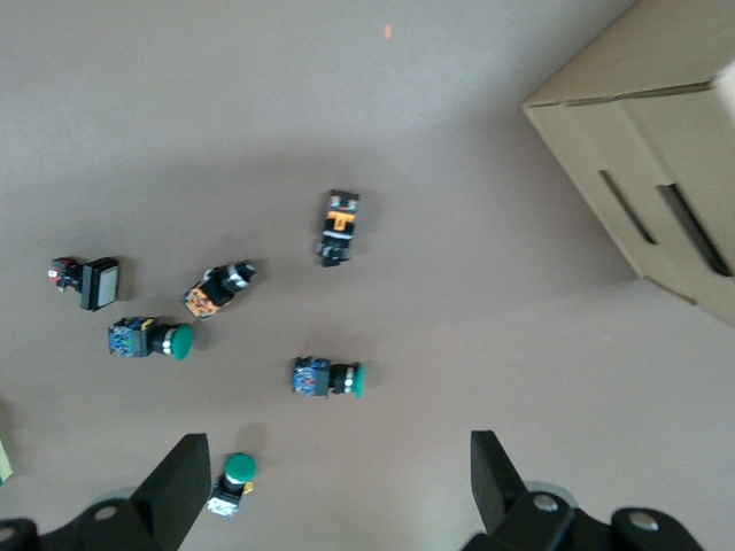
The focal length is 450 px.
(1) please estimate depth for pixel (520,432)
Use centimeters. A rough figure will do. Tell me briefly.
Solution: Pixel (520,432) lies at roughly 56 centimeters from the camera.
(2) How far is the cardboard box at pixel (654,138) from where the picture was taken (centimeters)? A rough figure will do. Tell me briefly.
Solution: Looking through the camera, the cardboard box at pixel (654,138) is about 27 centimeters away.
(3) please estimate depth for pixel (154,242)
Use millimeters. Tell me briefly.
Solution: Relative to the camera, pixel (154,242) sits at a depth of 468 millimeters.
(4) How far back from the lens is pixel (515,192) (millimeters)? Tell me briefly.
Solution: From the viewpoint of this photo, pixel (515,192) is 465 millimeters away.
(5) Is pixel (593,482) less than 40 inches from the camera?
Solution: Yes
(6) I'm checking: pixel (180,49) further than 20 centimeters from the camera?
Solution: Yes
